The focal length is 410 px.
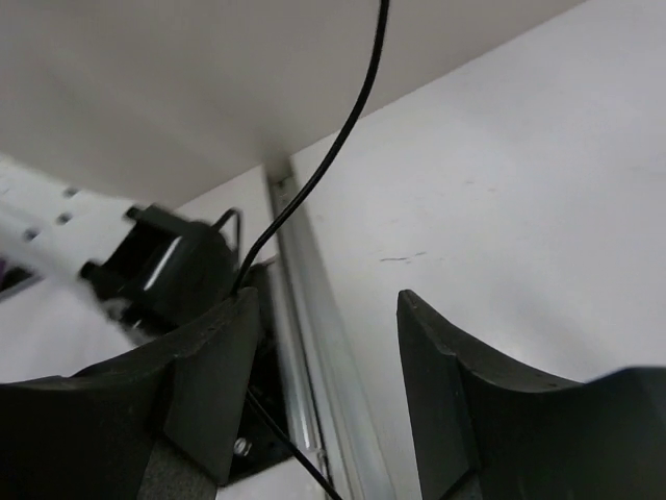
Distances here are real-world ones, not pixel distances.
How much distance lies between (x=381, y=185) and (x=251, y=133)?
195 millimetres

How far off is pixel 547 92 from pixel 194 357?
1.524ft

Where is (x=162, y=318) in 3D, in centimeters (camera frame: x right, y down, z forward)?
(-10.5, 4.2, 23.7)

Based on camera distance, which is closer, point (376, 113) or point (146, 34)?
point (146, 34)

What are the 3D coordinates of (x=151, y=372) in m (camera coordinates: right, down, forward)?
(-0.034, 0.022, 0.073)

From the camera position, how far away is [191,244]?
259mm

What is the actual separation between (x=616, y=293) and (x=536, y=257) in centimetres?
5.8

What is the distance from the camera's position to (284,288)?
1.314 ft

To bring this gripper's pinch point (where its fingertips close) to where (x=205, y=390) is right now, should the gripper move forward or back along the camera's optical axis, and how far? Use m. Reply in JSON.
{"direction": "back", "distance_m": 0.056}

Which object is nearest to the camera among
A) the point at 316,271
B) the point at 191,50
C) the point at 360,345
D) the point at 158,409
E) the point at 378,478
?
the point at 158,409

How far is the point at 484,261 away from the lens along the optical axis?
1.064ft

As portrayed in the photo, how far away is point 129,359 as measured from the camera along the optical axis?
8.2 cm

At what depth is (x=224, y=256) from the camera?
0.913 ft

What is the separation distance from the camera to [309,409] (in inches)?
12.03

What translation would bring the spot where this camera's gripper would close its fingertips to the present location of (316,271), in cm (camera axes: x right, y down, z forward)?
(-1.9, 0.5, 25.7)

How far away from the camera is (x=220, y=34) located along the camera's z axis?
437mm

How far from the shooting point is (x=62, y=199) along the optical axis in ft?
0.820

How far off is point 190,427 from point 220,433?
0.073ft

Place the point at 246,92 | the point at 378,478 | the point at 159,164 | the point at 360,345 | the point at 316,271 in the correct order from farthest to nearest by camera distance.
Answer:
the point at 159,164
the point at 246,92
the point at 316,271
the point at 360,345
the point at 378,478

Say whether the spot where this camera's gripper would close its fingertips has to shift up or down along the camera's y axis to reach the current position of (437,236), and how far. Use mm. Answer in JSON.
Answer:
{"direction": "up", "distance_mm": 28}

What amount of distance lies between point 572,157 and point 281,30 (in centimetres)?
32.9

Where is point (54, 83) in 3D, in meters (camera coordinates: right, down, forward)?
(-0.304, -0.172, 0.427)

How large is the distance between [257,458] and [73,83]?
1.380 ft

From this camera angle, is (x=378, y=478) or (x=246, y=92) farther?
(x=246, y=92)

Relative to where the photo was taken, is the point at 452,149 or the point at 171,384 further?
the point at 452,149

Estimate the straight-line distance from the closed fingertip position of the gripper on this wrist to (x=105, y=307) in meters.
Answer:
0.170

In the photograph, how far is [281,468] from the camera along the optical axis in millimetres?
278
